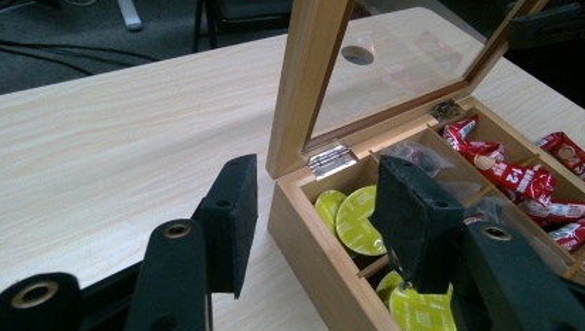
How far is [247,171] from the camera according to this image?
0.094 m

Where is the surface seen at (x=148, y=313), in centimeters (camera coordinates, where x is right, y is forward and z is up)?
(-2.3, 4.9, -2.3)

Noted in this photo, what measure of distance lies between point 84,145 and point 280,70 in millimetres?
242

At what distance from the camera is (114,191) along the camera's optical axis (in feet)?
0.884

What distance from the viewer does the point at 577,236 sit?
0.227 meters

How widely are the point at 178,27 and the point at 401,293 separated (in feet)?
5.417

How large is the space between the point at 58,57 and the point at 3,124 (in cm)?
126.2

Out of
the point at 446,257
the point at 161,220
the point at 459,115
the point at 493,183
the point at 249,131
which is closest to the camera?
the point at 446,257

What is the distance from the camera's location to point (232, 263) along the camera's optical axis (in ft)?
0.251

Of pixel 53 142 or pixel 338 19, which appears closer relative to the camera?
pixel 338 19

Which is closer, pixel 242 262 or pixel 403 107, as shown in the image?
pixel 242 262

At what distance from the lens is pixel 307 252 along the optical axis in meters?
0.209

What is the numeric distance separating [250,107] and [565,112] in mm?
446

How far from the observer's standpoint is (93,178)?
0.899 ft

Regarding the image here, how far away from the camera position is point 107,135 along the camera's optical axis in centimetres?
30.5

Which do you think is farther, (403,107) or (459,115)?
(459,115)

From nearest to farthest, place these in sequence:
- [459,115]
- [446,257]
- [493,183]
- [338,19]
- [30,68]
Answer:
[446,257], [338,19], [493,183], [459,115], [30,68]

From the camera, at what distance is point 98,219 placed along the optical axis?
25.3 centimetres

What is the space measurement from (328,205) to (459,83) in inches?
6.87

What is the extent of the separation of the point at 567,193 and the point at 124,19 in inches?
68.82

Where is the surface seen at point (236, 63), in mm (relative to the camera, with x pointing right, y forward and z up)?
(-74, 405, 135)

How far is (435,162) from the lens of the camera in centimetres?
25.5

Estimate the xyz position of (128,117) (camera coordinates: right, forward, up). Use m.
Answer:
(-0.173, 0.323, 0.051)
